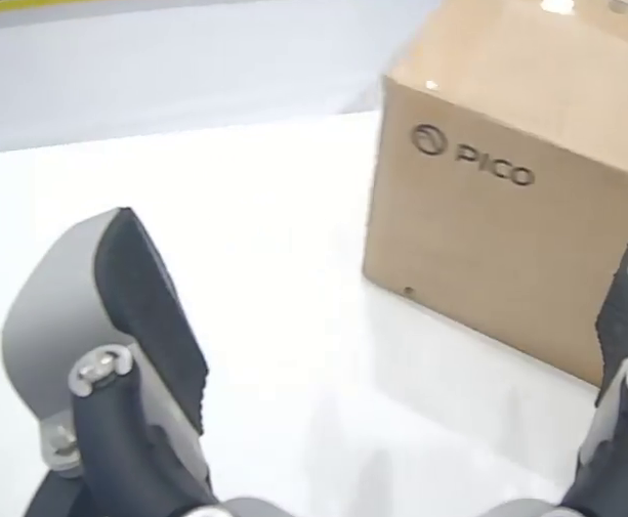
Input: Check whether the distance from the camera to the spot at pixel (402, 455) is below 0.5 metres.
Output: yes
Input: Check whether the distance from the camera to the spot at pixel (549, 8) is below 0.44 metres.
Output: yes
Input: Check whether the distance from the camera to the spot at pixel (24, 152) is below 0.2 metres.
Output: no
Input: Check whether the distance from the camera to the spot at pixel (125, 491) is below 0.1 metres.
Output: yes
